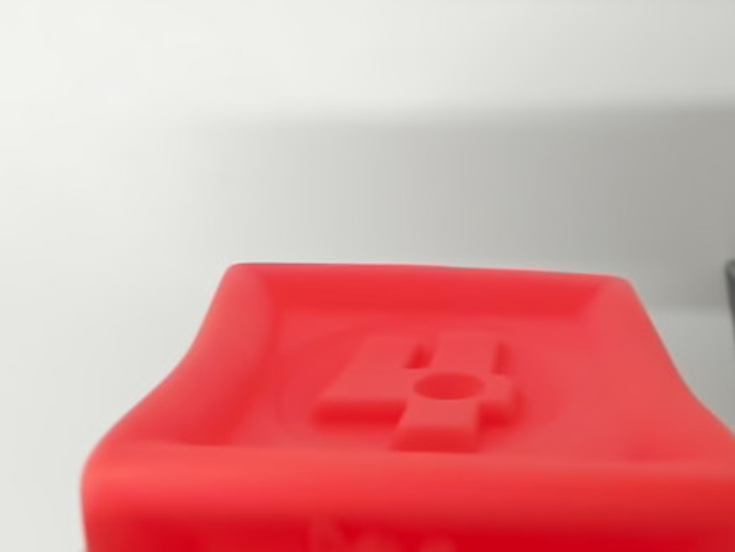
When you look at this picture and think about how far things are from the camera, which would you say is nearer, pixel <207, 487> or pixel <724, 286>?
Pixel <207, 487>
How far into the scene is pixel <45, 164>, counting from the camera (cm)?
24.4 cm
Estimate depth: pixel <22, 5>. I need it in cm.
23.2 cm
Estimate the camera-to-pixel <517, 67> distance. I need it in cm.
22.4 cm
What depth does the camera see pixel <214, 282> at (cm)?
24.9 cm
